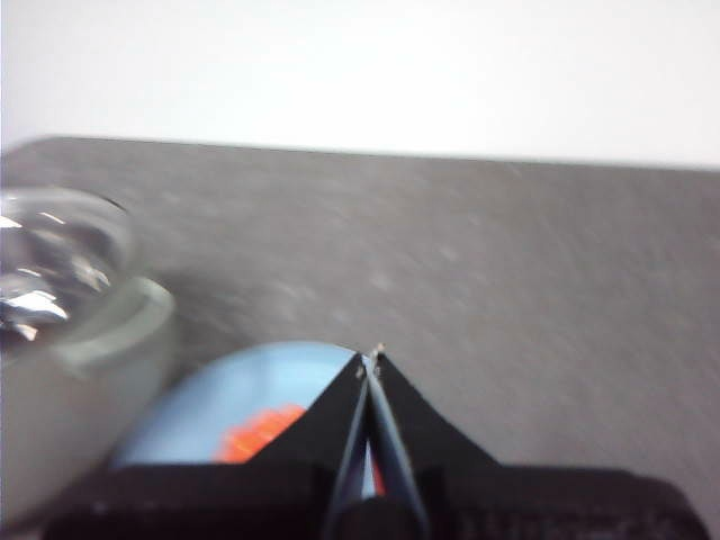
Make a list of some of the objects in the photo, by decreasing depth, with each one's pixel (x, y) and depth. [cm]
- blue plate: [188, 425]; 37.4 cm
- silver metal pot: [88, 340]; 29.3 cm

